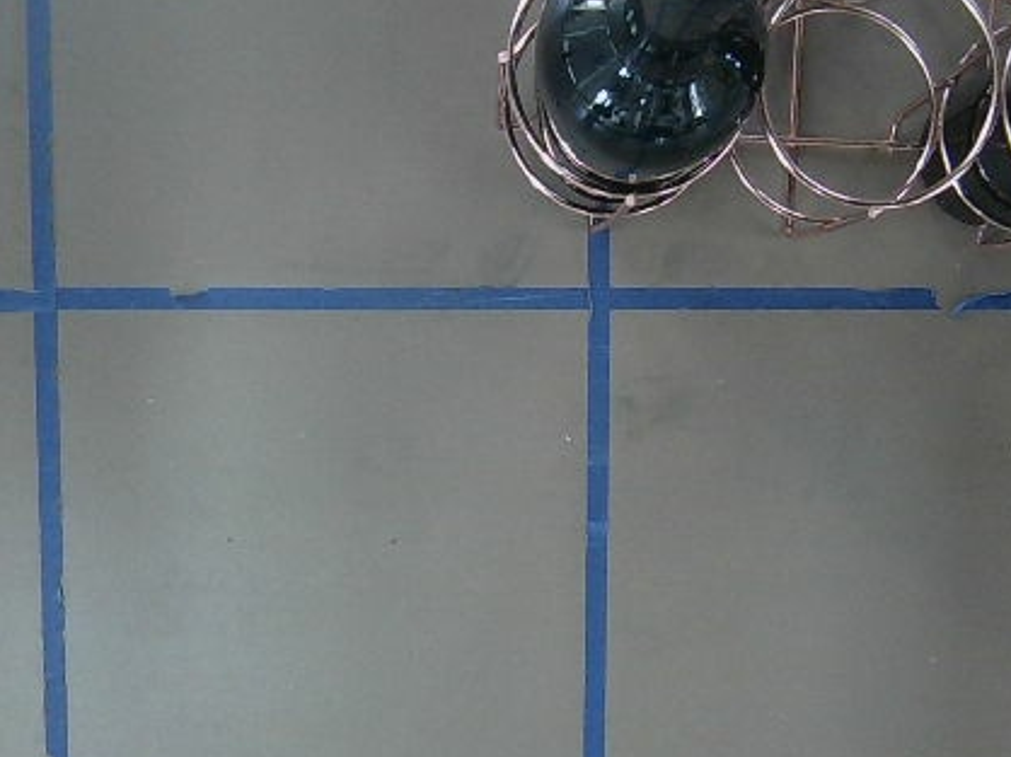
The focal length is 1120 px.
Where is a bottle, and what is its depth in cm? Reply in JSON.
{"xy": [651, 32], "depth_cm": 29.3}
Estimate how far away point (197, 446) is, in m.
0.50
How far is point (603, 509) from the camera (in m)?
0.51
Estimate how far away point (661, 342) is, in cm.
50.3
